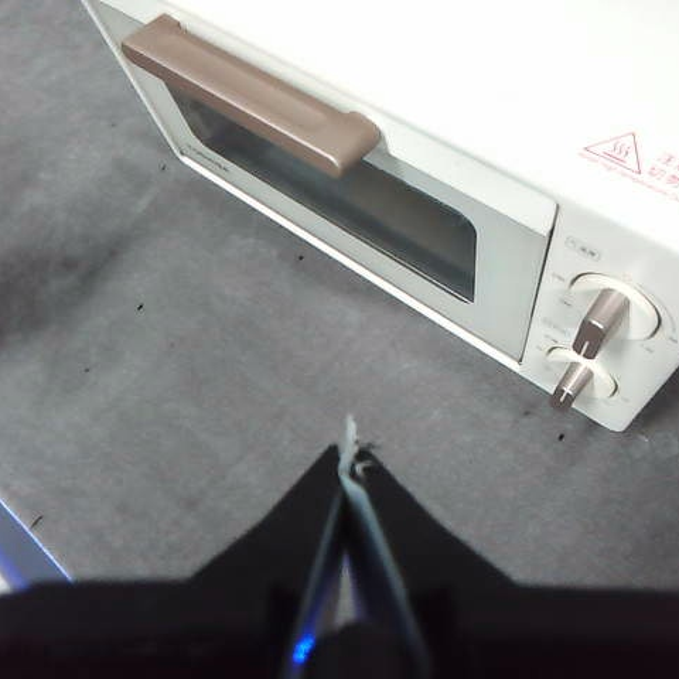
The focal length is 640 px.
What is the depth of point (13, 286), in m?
0.482
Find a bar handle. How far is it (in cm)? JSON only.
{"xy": [330, 137], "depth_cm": 25.6}
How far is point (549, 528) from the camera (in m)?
0.365
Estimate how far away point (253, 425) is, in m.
0.413
